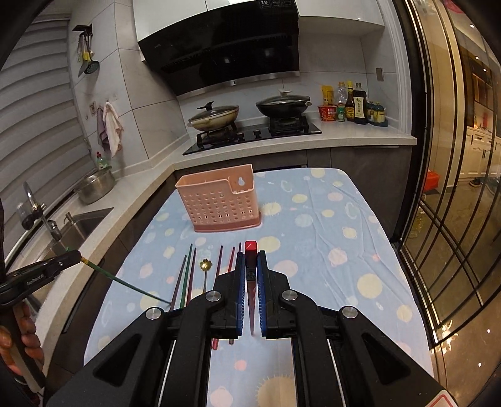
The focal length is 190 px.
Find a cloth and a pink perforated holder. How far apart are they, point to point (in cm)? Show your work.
Cloth: pixel (113, 127), depth: about 78.8 cm
Pink perforated holder: pixel (219, 199), depth: about 44.9 cm
Gap across the image: about 79.8 cm
Depth gap = 78.8 - 44.9 = 33.9 cm
Straight-line distance = sqrt(gap across the image^2 + depth gap^2) = sqrt(79.8^2 + 33.9^2) = 86.7 cm
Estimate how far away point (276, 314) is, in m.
0.066
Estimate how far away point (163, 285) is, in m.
0.380
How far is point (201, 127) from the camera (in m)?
1.022
